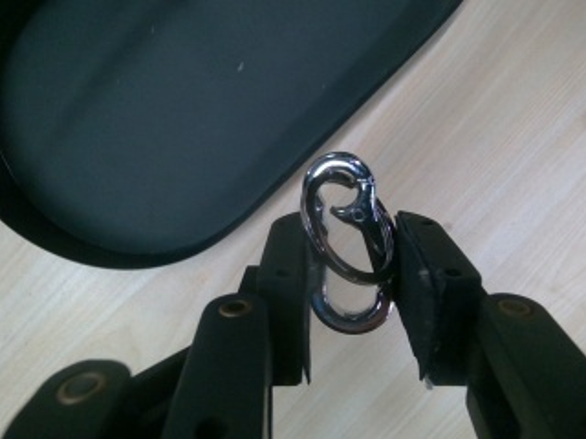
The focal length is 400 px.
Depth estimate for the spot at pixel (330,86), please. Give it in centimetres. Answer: 21.8 centimetres
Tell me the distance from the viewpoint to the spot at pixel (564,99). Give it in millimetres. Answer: 226 millimetres
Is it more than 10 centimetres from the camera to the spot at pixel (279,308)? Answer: no
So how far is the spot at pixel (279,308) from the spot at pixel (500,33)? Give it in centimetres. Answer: 22.5 centimetres
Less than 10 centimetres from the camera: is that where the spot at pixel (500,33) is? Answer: no
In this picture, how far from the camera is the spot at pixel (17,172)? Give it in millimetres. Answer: 219 millimetres
